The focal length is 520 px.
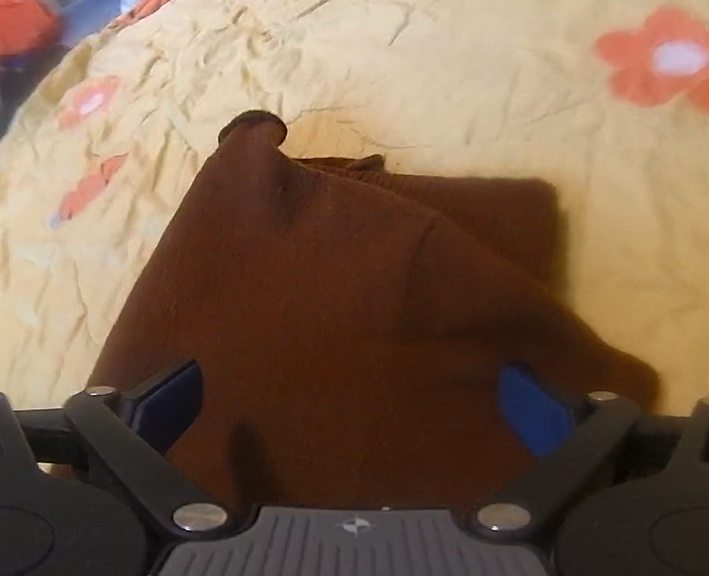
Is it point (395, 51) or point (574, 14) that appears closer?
point (574, 14)

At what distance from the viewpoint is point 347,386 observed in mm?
172

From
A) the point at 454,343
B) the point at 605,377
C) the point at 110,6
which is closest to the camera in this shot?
the point at 605,377

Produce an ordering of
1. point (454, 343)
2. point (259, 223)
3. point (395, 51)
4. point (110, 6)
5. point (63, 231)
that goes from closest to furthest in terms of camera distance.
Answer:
point (454, 343) < point (259, 223) < point (395, 51) < point (63, 231) < point (110, 6)

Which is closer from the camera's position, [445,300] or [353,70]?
[445,300]

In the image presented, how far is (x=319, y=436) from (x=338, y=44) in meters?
0.30

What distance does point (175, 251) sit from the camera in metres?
0.24

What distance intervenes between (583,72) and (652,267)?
131 millimetres

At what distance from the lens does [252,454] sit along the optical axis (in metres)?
0.16

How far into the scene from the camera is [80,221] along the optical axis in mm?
373

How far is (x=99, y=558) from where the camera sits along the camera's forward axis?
0.160 ft

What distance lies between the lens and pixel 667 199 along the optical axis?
0.606ft

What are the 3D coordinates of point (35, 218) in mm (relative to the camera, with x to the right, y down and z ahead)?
(-302, -60, 422)

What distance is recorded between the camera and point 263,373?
0.18m

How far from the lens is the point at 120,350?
0.687 ft

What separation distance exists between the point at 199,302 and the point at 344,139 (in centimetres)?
13.1

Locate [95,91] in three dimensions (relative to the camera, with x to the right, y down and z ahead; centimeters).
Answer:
(-31.8, -23.4, 54.2)

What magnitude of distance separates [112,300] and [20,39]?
4.327 feet

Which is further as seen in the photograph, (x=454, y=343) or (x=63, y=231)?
(x=63, y=231)

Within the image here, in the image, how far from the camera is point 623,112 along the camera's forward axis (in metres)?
0.22

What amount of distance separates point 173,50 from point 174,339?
1.394 ft

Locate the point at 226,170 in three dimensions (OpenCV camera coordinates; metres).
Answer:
(-0.066, -0.060, 0.257)

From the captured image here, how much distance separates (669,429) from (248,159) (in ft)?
0.74
